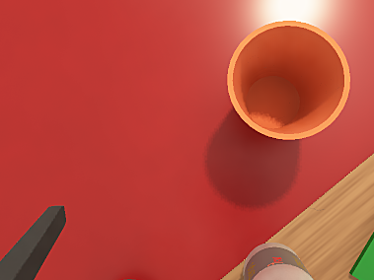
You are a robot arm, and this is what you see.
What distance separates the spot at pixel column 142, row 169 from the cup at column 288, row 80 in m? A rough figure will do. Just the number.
0.13
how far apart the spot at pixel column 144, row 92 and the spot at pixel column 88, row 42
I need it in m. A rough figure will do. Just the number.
0.06
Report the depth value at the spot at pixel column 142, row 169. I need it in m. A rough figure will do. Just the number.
0.28
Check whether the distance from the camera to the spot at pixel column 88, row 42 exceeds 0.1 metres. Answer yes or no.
yes
